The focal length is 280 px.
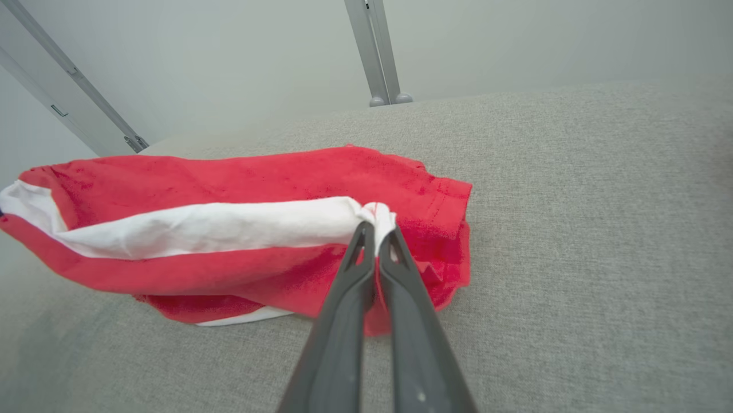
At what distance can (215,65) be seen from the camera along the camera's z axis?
0.750 metres

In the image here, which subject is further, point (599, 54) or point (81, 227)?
point (599, 54)

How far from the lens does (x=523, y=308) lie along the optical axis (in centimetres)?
15.2

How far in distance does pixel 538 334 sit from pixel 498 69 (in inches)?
22.13

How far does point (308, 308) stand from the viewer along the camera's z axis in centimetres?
14.6

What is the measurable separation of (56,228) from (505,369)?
267mm

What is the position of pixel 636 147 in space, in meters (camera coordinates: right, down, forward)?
(0.203, -0.044, 0.207)

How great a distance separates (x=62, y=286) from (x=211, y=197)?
0.885ft

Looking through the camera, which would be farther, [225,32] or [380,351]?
[225,32]

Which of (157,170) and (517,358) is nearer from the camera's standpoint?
(517,358)

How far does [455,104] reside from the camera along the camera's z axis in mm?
337

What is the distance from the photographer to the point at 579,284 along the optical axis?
153 millimetres

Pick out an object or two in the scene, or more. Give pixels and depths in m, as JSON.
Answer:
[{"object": "cloth", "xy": [229, 223], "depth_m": 0.130}]

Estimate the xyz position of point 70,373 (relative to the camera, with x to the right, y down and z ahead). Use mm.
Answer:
(-243, 137, 215)

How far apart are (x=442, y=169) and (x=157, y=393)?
10.41 inches

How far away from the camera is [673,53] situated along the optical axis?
17.63 inches

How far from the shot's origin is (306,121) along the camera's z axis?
15.64 inches

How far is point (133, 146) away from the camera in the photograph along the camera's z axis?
3.586ft
